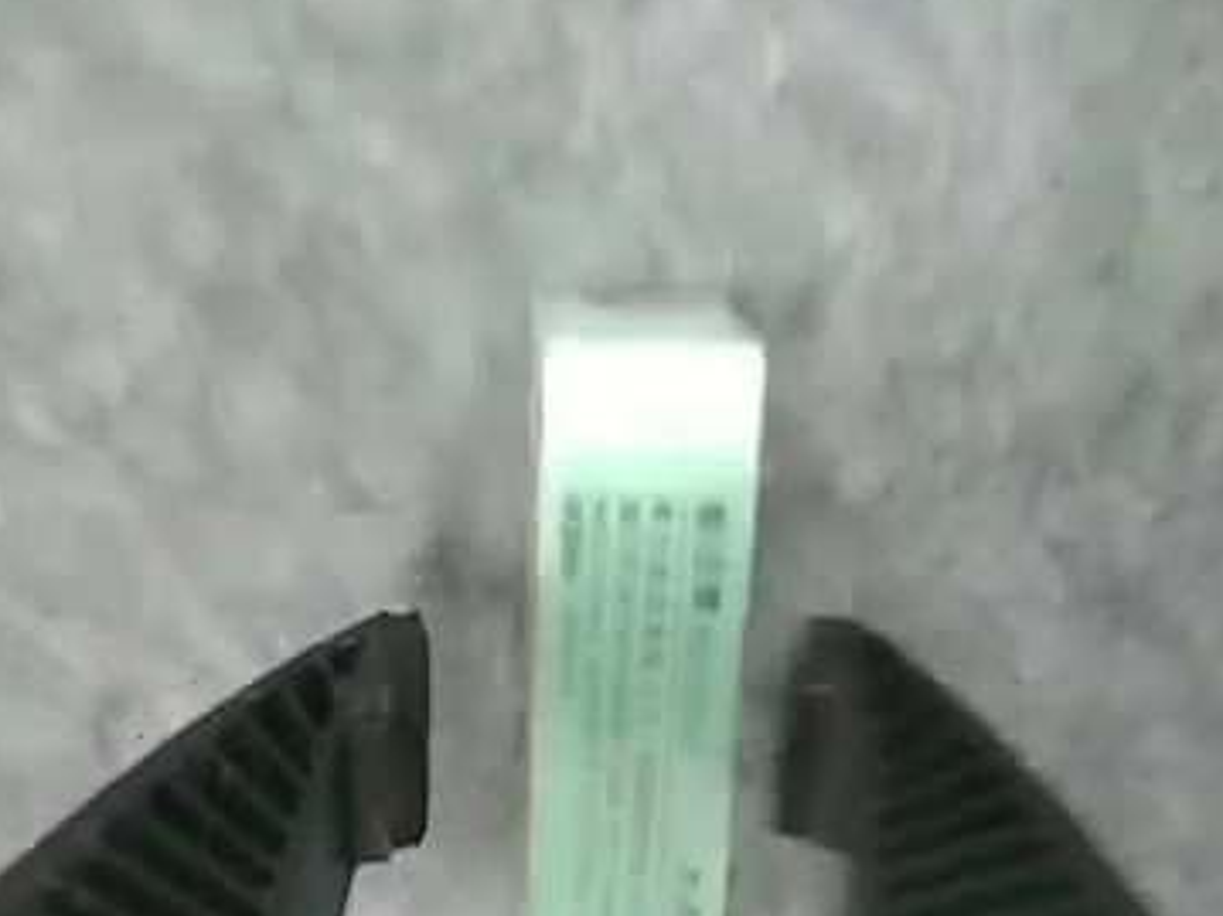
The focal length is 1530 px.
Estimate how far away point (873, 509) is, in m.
0.13
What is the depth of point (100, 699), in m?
0.13
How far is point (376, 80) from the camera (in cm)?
11.9
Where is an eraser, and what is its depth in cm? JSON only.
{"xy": [645, 618], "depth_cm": 11.2}
